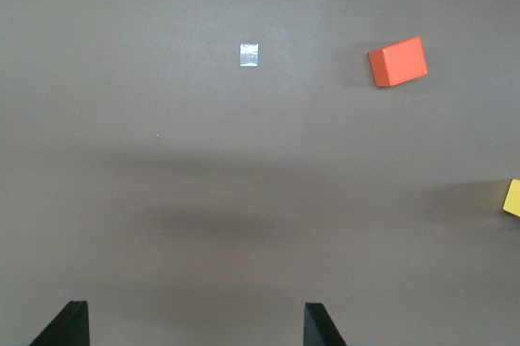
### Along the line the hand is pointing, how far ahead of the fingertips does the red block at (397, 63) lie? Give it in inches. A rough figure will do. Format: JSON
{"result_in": 12}

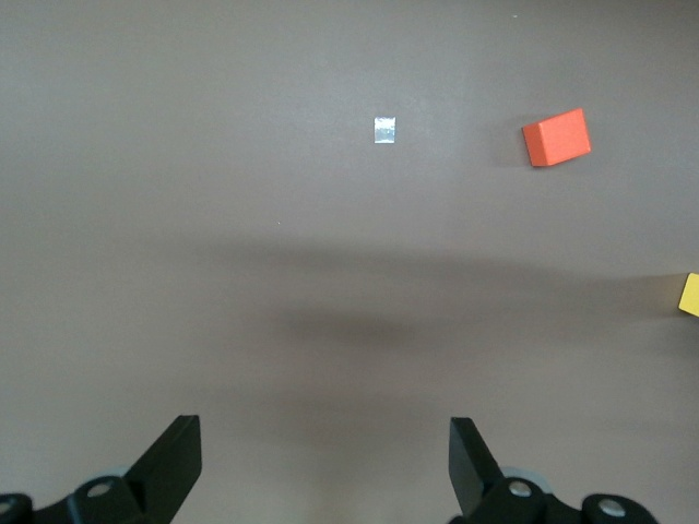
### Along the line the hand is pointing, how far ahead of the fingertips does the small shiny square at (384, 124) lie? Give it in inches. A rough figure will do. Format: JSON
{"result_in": 14}

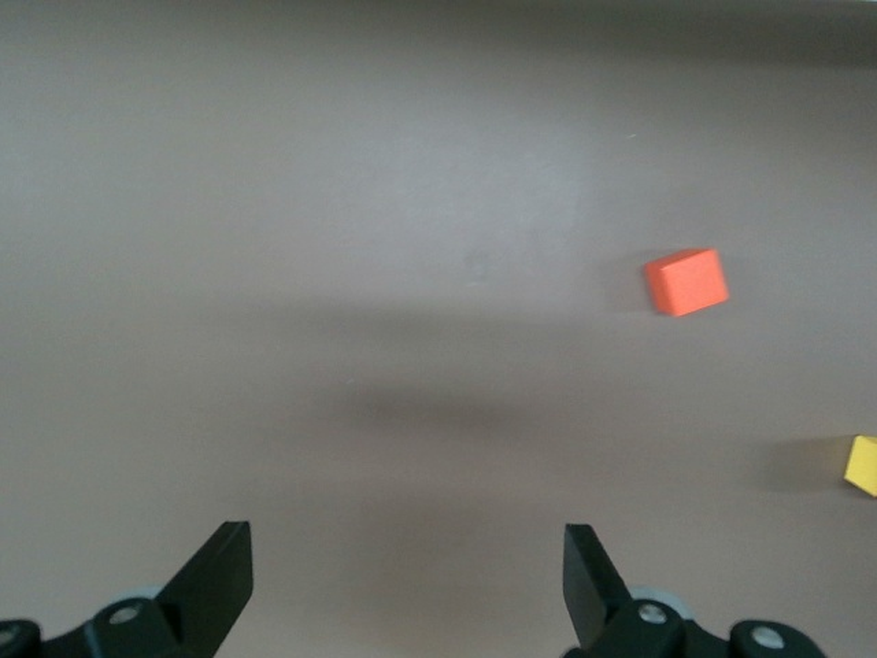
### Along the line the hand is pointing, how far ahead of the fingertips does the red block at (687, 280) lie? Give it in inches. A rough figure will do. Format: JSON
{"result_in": 13}

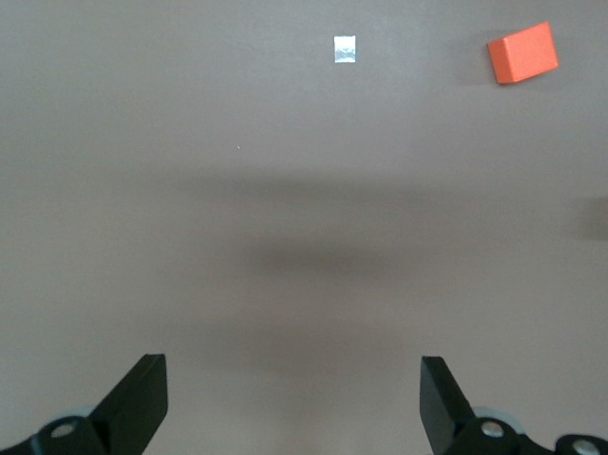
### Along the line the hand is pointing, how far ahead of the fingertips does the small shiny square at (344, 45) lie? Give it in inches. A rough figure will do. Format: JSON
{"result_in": 14}

